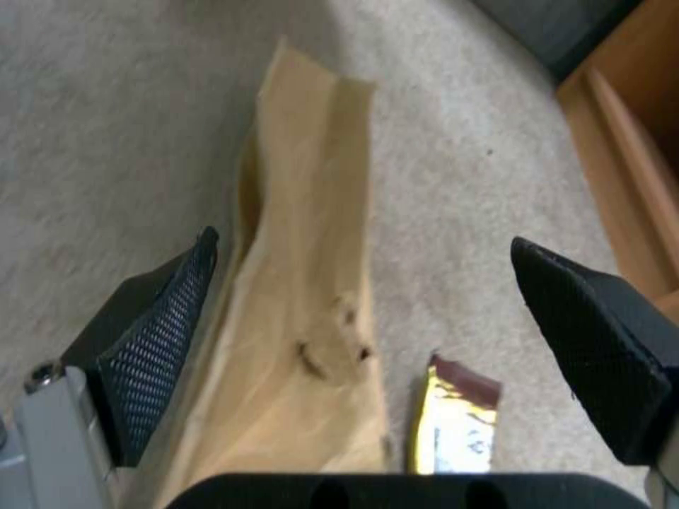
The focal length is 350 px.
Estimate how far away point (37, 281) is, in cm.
13.3
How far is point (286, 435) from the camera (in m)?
0.148
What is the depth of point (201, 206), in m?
0.182
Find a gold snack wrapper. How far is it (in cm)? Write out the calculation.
Location: (453, 430)
Edges: (419, 412), (495, 423)
Size in pixels = √((495 − 419)² + (423 − 412)²) = 77 px
True size ≈ 4.2 cm
Distance from the camera = focal length × true size ÷ size in pixels = 350 × 4.2 ÷ 77 = 19.1 cm
